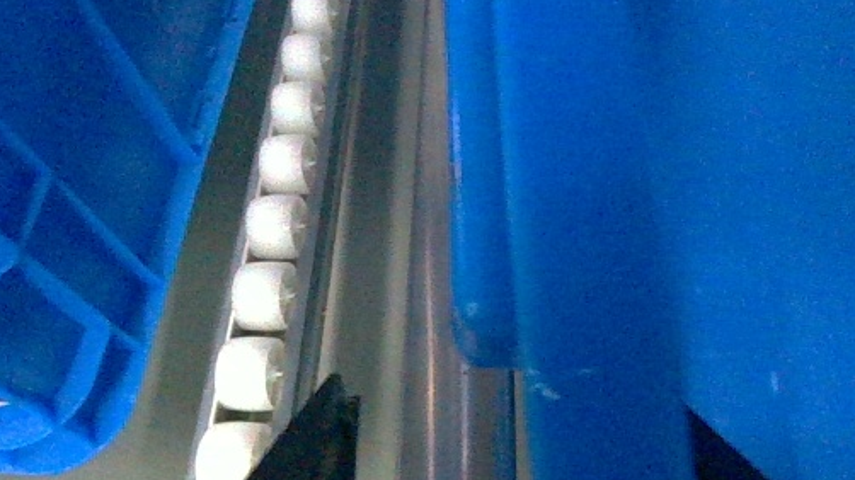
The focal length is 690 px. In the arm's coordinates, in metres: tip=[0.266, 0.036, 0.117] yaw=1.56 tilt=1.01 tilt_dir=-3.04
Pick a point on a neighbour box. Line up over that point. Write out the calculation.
Neighbour box: at (36, 133)
Spot straight below the gripper: (482, 404)
Offset right in the image ≈ -0.137 m
Offset up in the image ≈ 0.106 m
Image right, in the arm's axes = (cos(yaw), sin(yaw)) = (cos(1.56), sin(1.56)) = (0.011, 1.000)
Image up, in the arm's axes = (-sin(yaw), cos(yaw)) = (-1.000, 0.011)
Move = offset right × image right + offset up × image up = -0.137 × (0.011, 1.000) + 0.106 × (-1.000, 0.011) = (-0.108, -0.136) m
New position = tip + move = (0.266, 0.036) + (-0.108, -0.136) = (0.158, -0.100) m
Length of the move = √((-0.108)² + (-0.136)²) = 0.174 m
Lined up before the move (within 0.02 m)? 0.174 ≥ 0.02, so no
